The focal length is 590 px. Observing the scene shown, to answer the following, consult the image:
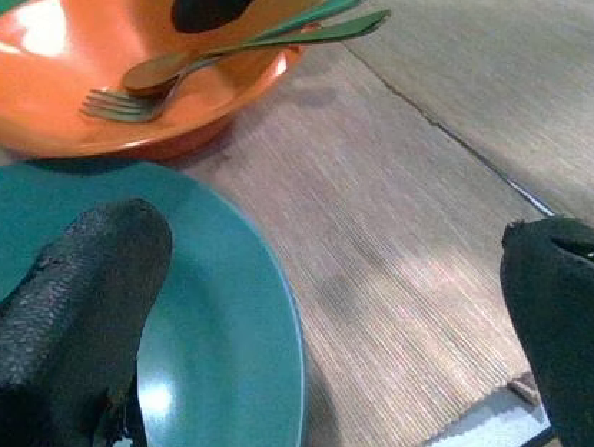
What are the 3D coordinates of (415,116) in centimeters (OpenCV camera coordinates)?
(6.1, -5.5, 30.1)

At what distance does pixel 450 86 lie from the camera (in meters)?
0.32

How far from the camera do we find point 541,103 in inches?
11.73

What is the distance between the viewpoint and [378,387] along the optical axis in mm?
212

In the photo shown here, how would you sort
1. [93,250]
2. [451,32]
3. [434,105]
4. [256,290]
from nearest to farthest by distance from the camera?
[93,250], [256,290], [434,105], [451,32]

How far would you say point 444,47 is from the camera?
1.116ft

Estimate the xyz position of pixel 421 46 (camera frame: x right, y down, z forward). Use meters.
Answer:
(0.074, -0.105, 0.344)

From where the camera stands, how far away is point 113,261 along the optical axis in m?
0.08

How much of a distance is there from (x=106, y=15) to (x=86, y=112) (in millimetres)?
67

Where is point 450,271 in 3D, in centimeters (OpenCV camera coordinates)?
(6.1, 1.9, 23.8)

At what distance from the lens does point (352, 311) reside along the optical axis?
231mm

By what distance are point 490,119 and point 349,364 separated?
0.494 feet

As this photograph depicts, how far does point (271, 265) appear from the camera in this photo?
211 mm

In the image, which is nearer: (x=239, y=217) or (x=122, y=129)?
(x=239, y=217)

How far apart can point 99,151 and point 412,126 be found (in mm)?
154

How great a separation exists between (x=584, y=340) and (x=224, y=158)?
23.8 centimetres

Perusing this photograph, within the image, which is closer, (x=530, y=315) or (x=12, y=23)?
(x=530, y=315)

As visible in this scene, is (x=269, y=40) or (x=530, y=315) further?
(x=269, y=40)

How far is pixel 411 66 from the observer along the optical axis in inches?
13.05

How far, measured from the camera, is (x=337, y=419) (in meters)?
0.21

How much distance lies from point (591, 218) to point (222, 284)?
15.6 centimetres

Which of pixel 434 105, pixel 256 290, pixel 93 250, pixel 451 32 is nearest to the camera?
pixel 93 250

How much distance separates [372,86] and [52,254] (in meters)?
0.27
